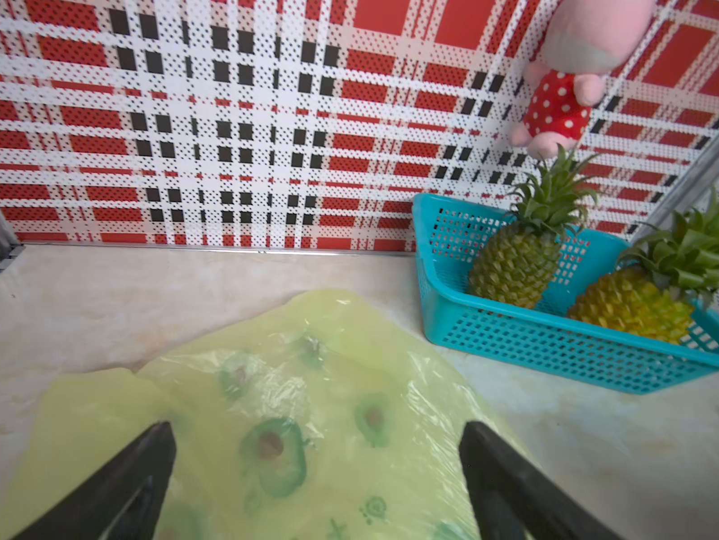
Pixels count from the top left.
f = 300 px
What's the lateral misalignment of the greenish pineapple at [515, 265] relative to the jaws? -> That's 0.268 m right.
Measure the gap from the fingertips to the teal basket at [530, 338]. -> Looks like 0.352 m.
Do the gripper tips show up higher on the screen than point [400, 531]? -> Yes.
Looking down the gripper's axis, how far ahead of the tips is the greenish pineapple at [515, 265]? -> 0.300 m along the approach axis.
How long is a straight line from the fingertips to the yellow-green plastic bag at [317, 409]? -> It's 0.236 m.
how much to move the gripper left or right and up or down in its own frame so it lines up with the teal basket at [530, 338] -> To center the teal basket at [530, 338] on the tool axis, the gripper moves 0.247 m right and 0.136 m down.
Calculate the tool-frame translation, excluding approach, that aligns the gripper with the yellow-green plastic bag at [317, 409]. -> Move the gripper 0.003 m right and 0.177 m down.
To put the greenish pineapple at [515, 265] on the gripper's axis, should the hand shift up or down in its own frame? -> To aim directly at the greenish pineapple at [515, 265], the end effector must shift, in its own frame, down.
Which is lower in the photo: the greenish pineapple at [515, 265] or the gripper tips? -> The gripper tips are lower in the photo.
